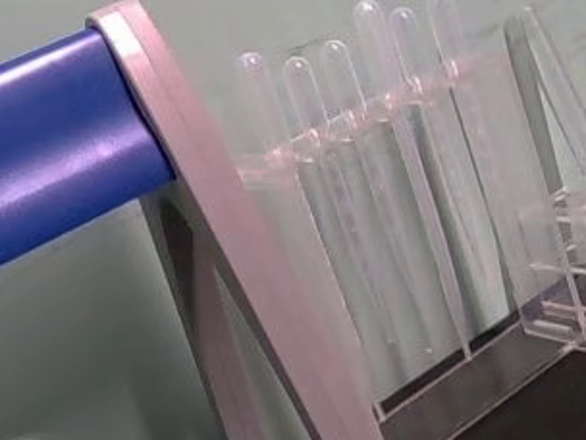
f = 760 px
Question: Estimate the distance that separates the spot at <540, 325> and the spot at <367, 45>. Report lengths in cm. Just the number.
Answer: 22.7

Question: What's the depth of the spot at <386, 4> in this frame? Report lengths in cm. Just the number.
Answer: 53.7

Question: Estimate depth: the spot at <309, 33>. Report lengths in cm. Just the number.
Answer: 51.1

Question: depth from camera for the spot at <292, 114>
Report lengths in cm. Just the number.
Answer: 49.5

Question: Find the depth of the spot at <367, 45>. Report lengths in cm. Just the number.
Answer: 52.1

